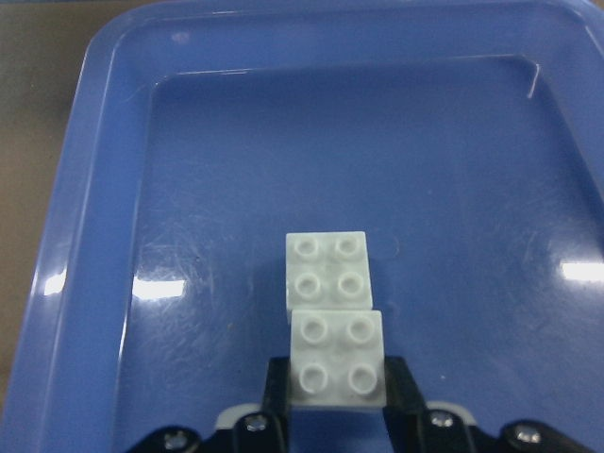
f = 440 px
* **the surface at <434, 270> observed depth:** 18.8 centimetres.
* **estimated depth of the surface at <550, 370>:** 16.7 centimetres.
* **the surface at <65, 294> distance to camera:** 15.8 centimetres.
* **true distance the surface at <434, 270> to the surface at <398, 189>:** 4.3 centimetres.
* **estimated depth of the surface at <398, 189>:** 20.8 centimetres.
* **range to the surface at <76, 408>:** 15.2 centimetres.
